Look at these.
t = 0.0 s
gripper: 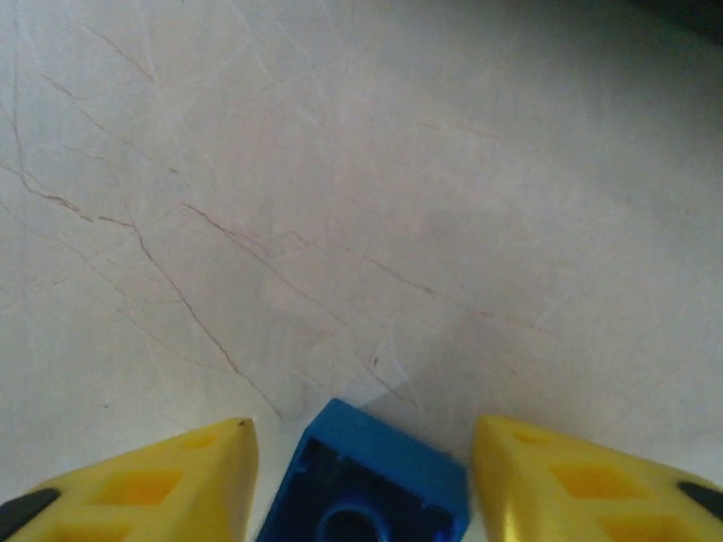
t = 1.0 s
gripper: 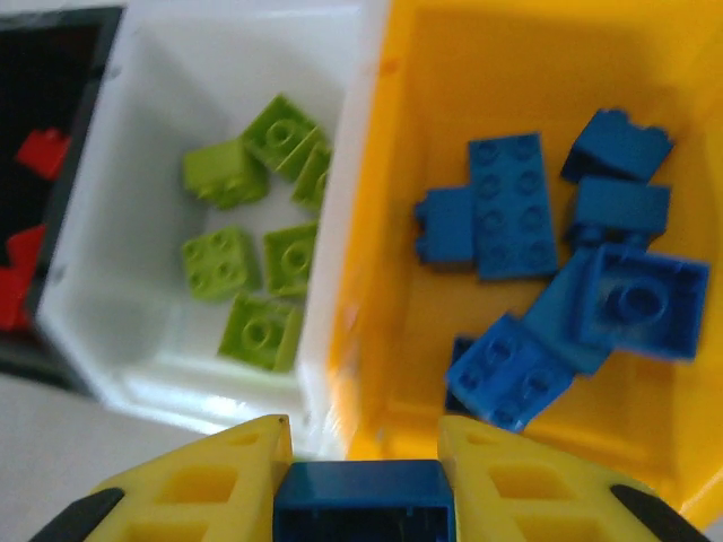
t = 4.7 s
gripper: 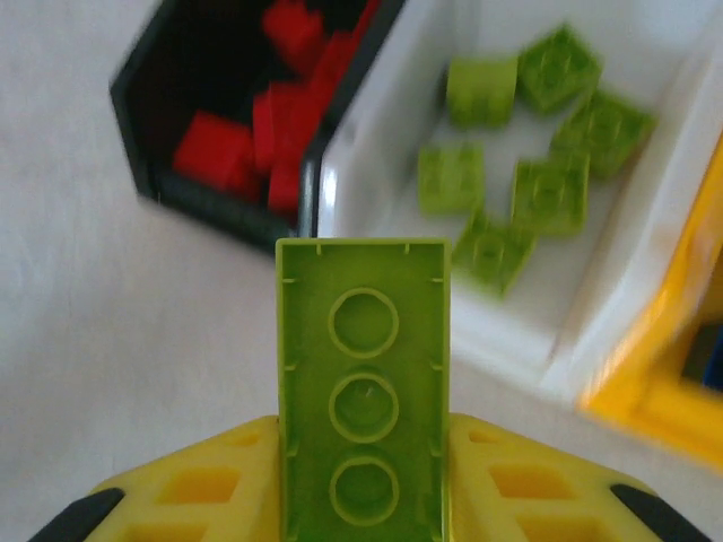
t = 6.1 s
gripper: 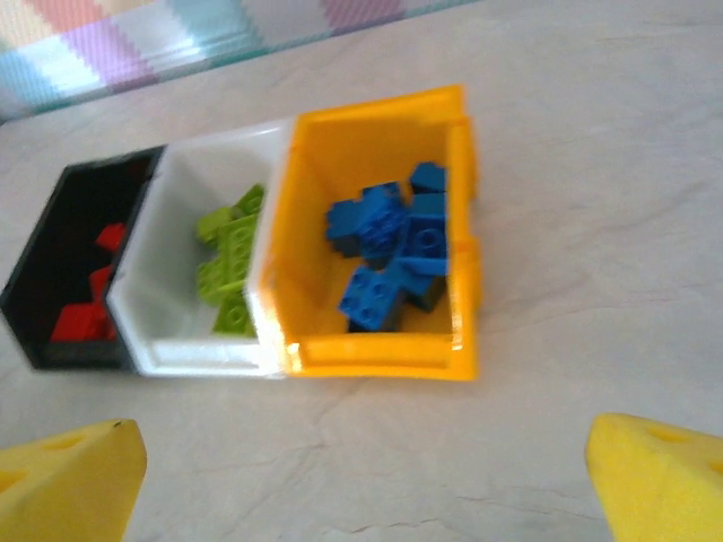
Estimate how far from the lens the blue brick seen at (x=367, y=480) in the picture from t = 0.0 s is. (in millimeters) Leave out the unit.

84

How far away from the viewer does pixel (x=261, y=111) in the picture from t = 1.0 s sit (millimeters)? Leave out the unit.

248

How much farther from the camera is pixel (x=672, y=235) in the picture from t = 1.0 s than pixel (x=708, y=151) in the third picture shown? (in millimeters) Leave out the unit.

25

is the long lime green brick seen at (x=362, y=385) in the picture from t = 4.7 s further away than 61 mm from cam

Yes.

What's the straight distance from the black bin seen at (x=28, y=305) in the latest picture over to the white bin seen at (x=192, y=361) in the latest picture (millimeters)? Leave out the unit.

167

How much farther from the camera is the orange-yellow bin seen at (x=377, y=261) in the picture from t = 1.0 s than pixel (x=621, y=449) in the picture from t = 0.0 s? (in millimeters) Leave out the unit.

59

